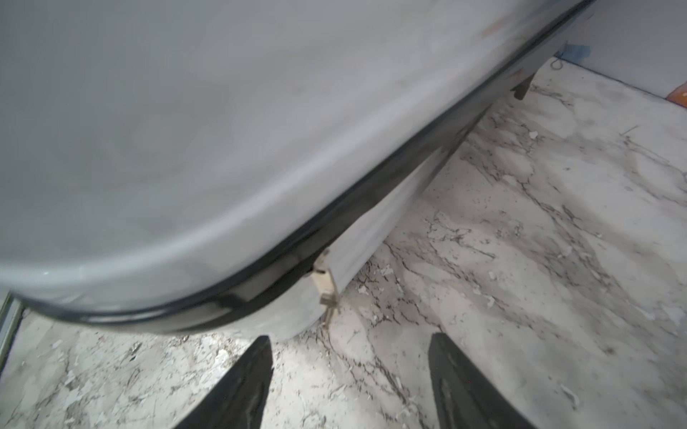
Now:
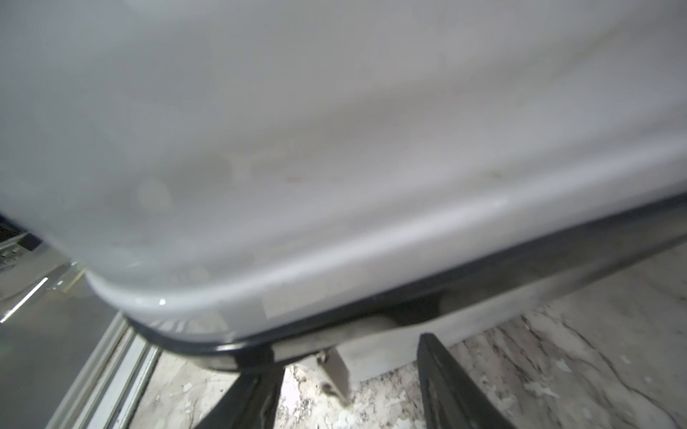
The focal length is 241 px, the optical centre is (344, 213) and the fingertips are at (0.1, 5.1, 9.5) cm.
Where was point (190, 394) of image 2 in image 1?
[61, 347]
